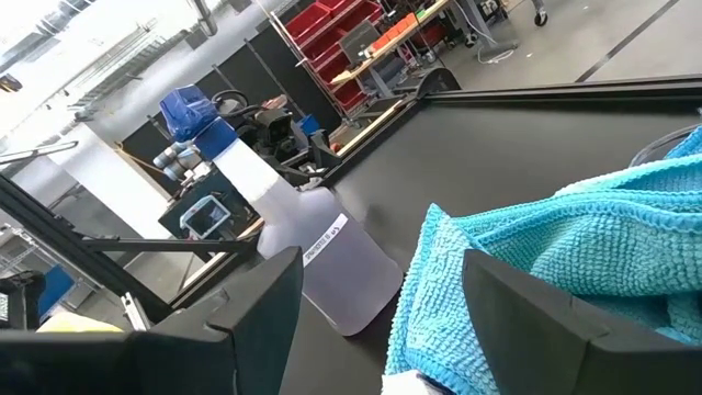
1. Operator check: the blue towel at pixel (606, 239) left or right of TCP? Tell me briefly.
The answer is right.
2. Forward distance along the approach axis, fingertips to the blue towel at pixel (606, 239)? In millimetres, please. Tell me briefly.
17mm from the fingertips.
